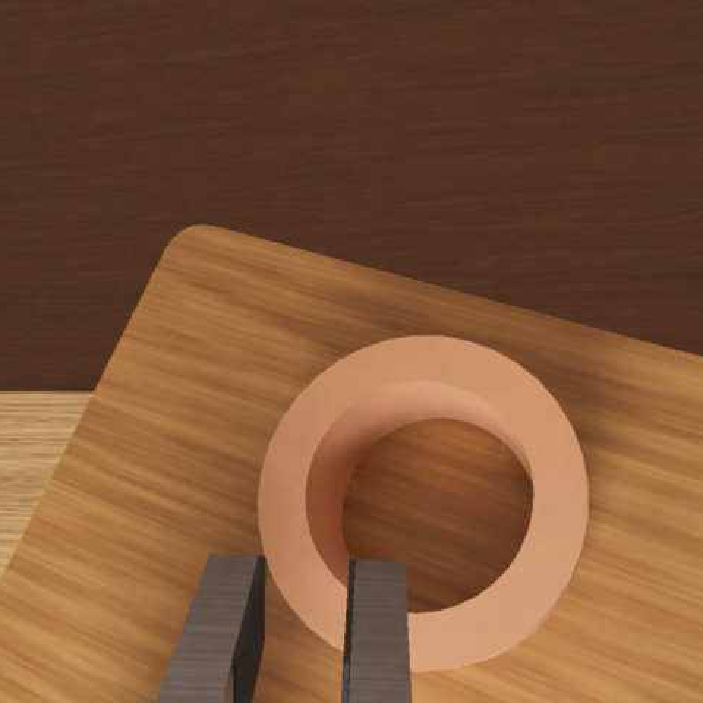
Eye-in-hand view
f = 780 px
the spot at pixel (9, 670) relative offset (hand frame) = 134 mm to the left / 124 mm down / 121 mm forward
lateral gap from the gripper to the roll of tape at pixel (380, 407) = 15 mm to the right
forward gap from the fingertips along the gripper's pointing direction to the roll of tape = 130 mm
the spot at pixel (216, 365) L/R of the jaws = left
